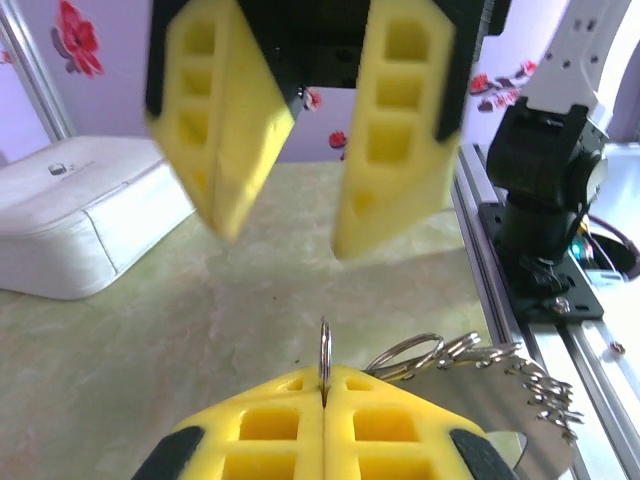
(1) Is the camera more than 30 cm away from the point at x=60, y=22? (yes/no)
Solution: Yes.
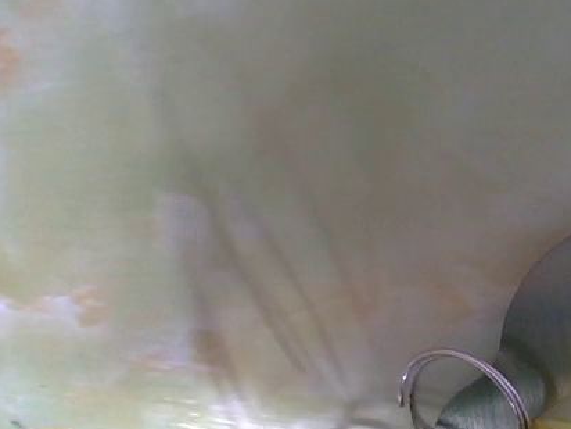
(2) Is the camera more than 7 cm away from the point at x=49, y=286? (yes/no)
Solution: Yes.
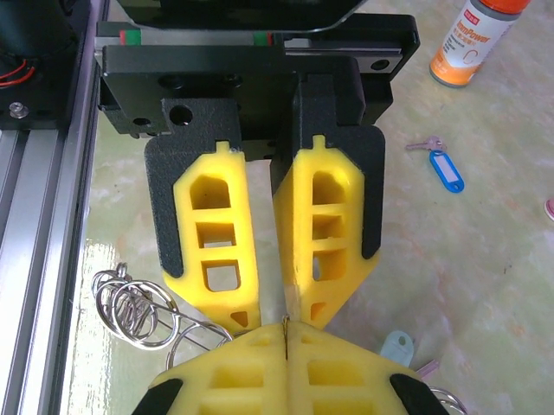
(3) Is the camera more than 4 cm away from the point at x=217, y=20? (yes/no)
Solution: Yes.
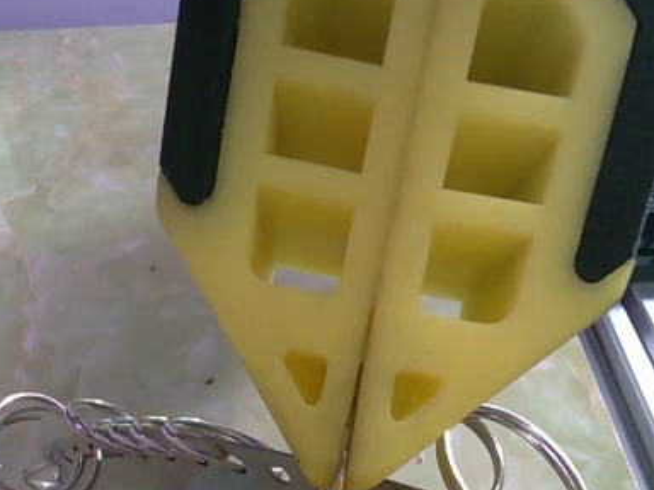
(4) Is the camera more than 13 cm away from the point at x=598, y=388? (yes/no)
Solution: Yes.
